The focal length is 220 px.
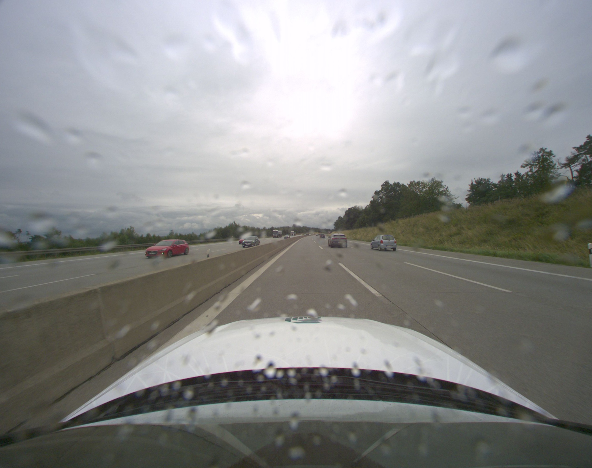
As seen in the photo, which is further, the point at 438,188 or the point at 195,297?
the point at 438,188

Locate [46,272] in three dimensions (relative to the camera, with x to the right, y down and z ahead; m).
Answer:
(-13.05, 2.04, 11.40)

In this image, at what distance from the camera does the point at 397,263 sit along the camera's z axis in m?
11.3

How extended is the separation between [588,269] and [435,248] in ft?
42.3

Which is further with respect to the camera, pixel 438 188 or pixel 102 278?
pixel 438 188

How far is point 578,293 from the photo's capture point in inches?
213

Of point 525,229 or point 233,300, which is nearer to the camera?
point 233,300

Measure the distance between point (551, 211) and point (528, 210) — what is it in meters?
2.04

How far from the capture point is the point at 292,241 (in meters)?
38.7

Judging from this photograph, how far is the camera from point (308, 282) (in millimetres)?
7072

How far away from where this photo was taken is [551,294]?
539 centimetres

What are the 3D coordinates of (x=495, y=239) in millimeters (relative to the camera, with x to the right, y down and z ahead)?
(17581, 601, 19953)

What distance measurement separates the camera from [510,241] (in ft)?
59.3

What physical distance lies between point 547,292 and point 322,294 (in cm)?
574

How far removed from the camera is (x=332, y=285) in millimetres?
6508

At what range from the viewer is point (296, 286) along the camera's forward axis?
6510 mm

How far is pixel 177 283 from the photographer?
4273 mm

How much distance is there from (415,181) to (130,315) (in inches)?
2956

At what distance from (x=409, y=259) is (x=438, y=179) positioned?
2258 inches

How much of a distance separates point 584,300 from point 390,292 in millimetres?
4059

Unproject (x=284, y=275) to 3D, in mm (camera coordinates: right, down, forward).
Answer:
(-569, 1568, 8298)

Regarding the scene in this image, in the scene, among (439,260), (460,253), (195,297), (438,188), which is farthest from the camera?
(438,188)

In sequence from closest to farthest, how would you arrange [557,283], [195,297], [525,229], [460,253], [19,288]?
1. [195,297]
2. [557,283]
3. [19,288]
4. [460,253]
5. [525,229]
